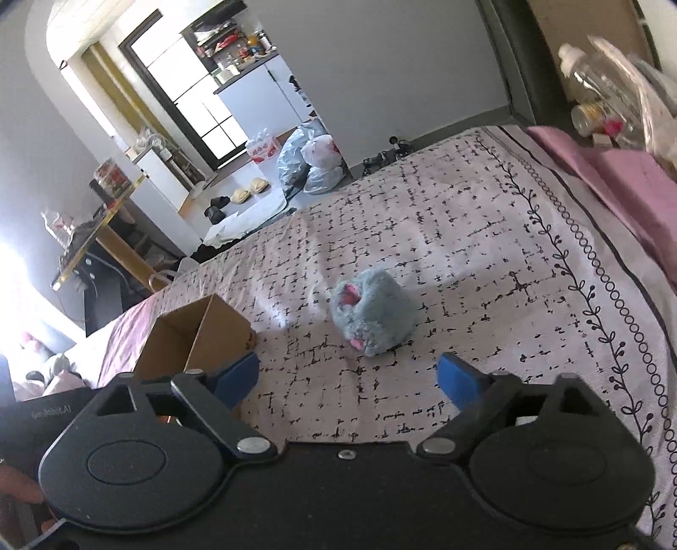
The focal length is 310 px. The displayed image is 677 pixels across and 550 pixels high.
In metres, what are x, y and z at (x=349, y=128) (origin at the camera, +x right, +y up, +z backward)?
(0.012, 0.712, -1.369)

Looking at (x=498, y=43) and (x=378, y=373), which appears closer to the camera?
(x=378, y=373)

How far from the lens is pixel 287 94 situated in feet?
7.252

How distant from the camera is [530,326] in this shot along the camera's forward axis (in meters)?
0.261

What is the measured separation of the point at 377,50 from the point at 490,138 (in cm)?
98.6

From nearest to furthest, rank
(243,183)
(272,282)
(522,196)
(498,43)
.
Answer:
(522,196) → (272,282) → (498,43) → (243,183)

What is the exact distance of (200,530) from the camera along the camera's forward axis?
33 millimetres

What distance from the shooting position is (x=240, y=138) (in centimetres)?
290.5

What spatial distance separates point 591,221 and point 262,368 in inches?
17.52

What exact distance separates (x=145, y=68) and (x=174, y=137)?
877 mm

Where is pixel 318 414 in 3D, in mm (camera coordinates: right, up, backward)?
(-30, -139, -304)

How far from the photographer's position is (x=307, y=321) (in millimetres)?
410

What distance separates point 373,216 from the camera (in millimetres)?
494

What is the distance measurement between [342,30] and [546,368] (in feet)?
4.559

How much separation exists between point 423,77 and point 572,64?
102.0cm

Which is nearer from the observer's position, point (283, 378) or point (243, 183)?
point (283, 378)

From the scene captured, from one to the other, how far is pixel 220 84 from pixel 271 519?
2.984m

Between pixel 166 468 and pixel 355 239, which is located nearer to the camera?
pixel 166 468

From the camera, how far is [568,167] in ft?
1.136

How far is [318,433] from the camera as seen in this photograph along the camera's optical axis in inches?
11.30

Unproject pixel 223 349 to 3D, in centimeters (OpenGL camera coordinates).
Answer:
(-15.6, -8.8, -36.9)

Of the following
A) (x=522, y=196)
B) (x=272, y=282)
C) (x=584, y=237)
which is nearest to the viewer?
(x=584, y=237)

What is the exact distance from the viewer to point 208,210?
2.148 m
